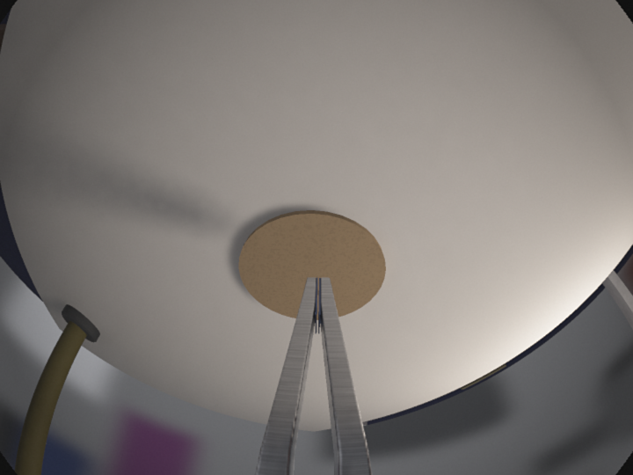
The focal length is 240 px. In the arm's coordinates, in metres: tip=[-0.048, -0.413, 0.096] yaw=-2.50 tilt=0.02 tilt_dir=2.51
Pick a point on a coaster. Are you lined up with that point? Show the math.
Coaster: pixel (311, 253)
Where the gripper would land: (318, 253)
Offset right in the picture ≈ -0.005 m
Offset up in the picture ≈ 0.000 m
Picture right, in the arm's axes = (cos(yaw), sin(yaw)) = (cos(-2.50), sin(-2.50)) = (-0.801, -0.598)
Picture up, in the arm's axes = (-sin(yaw), cos(yaw)) = (0.598, -0.801)
Move = offset right × picture right + offset up × picture up = -0.005 × (-0.801, -0.598) + 0.000 × (0.598, -0.801) = (0.004, 0.003) m
Goal = tip + move = (-0.048, -0.413) + (0.004, 0.003) = (-0.044, -0.410) m
Distance to move = √(0.004² + 0.003²) = 0.005 m
Lined up (within 0.02 m)? 0.005 < 0.02, so yes
